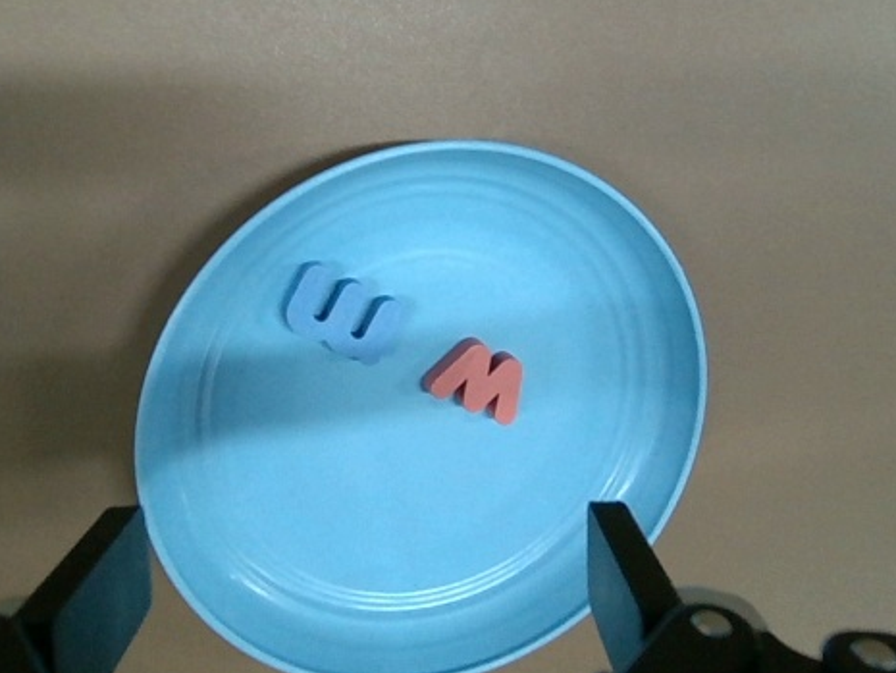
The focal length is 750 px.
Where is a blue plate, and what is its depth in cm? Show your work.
Location: (372, 537)
Endpoints: (219, 633), (618, 193)
Size in the image = sqrt((618 - 219)^2 + (633 - 193)^2) = 594 px
Physical size ≈ 19.4 cm
Depth = focal length * physical size / size in the image = 750 * 19.4 / 594 = 24.5 cm
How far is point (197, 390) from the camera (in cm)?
23.7
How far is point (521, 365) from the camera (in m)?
0.265
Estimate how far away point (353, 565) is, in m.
0.271
